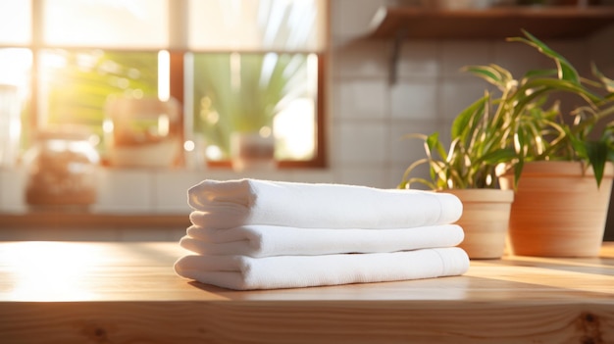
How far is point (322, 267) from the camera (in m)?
0.711
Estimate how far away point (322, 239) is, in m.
0.714
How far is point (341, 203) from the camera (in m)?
0.724
